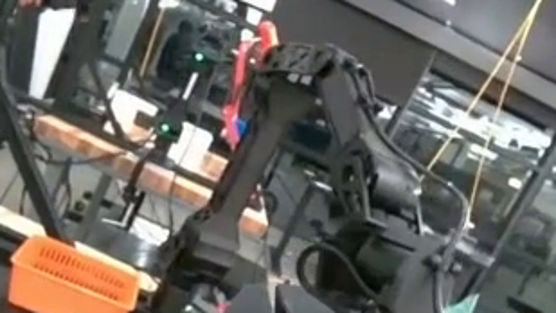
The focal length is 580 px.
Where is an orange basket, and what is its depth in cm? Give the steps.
Pixel: (74, 286)
Opposite edges: (12, 266), (131, 308)
Size in pixels = sqrt((131 - 12)**2 + (308 - 266)**2) = 126 px
Real size ~ 14.5 cm
Distance from the camera = focal length * real size / size in pixels = 580 * 14.5 / 126 = 66.7 cm
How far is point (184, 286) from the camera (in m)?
0.81
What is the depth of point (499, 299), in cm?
457.6
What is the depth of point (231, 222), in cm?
77.4
